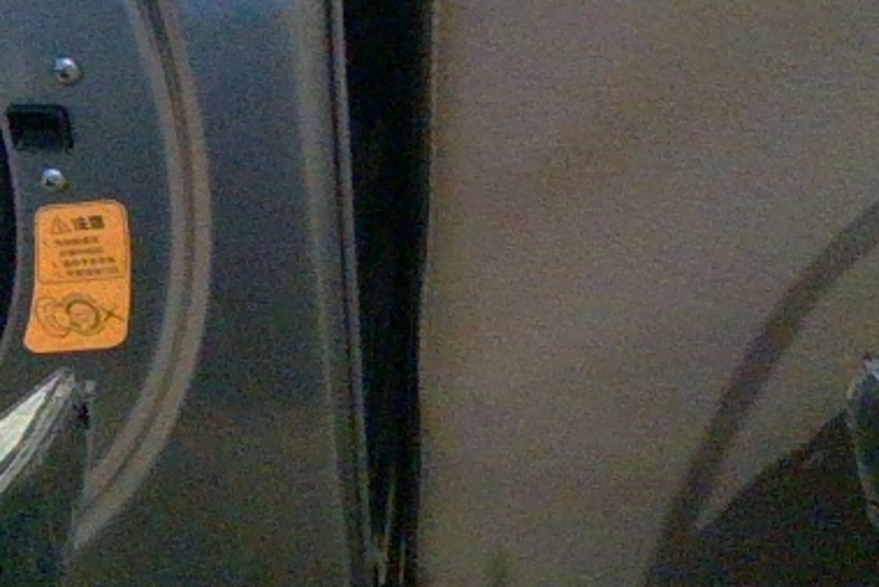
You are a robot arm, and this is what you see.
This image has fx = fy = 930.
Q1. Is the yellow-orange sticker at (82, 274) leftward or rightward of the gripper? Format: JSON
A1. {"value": "left"}

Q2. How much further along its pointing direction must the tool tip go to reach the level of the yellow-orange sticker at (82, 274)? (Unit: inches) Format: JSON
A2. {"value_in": 6.7}

